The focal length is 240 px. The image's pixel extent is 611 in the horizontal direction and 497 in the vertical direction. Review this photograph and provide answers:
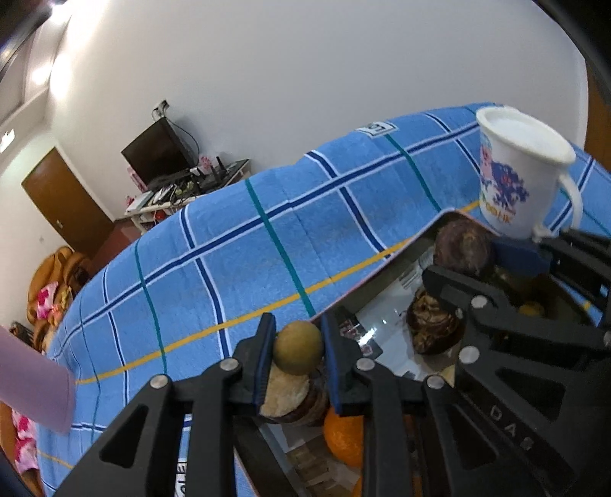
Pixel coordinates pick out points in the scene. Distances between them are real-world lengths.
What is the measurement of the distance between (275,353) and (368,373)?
0.044 metres

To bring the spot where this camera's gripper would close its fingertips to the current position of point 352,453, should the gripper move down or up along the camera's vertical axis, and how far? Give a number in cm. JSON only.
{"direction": "down", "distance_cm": 5.6}

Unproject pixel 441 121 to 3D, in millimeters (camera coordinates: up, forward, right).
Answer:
(166, 201, 169)

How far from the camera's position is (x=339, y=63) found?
29.14 inches

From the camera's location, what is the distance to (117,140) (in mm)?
1552

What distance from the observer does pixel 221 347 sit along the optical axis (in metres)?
0.181

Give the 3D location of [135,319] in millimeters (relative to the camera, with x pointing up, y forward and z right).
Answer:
(-67, 215, -188)

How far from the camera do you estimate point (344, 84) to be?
0.821m

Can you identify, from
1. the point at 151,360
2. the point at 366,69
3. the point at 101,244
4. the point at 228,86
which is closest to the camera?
the point at 151,360

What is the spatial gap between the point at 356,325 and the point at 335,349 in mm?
68

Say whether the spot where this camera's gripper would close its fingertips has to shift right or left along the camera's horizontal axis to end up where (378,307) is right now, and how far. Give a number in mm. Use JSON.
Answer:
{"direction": "right", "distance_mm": 56}

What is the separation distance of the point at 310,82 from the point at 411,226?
3.458 feet

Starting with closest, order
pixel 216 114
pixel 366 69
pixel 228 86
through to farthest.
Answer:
pixel 366 69, pixel 228 86, pixel 216 114

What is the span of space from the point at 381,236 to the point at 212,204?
167 millimetres

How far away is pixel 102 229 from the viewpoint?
2988mm

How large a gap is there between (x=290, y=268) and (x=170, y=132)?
1546mm

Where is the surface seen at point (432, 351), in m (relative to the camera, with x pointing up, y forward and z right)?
(-0.051, 0.110, 0.076)

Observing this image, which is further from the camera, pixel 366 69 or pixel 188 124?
pixel 188 124

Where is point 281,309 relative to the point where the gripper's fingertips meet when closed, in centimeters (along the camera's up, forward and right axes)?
(-0.4, 5.9, -1.4)

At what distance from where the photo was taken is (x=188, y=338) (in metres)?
0.197

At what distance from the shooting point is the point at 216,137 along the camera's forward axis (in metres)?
1.304

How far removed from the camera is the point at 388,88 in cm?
76.1

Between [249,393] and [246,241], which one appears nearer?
[249,393]

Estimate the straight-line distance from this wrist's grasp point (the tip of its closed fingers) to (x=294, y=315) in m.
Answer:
0.053

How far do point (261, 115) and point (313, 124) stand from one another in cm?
30.4

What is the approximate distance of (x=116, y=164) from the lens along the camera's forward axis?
6.153 ft

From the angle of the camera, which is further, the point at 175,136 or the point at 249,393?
the point at 175,136
